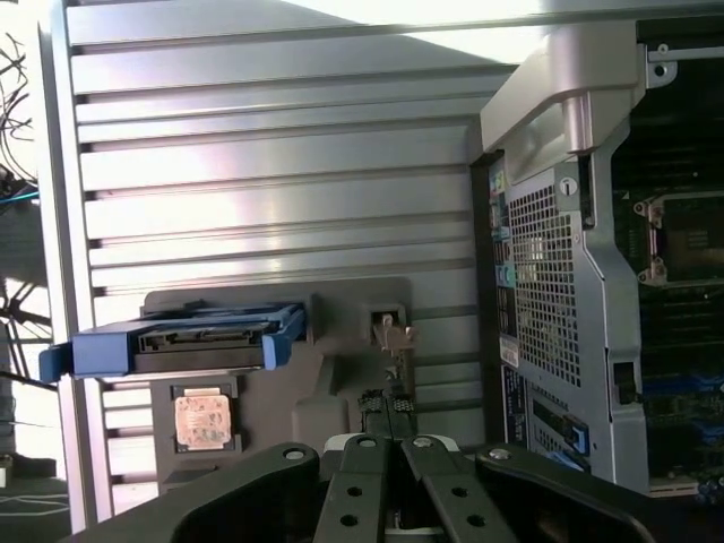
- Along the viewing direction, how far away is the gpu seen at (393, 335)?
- About 24.8 cm.
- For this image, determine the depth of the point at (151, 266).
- About 37.1 cm.
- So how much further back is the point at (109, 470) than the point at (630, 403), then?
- About 16.8 cm.
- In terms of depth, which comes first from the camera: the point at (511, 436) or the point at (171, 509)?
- The point at (171, 509).
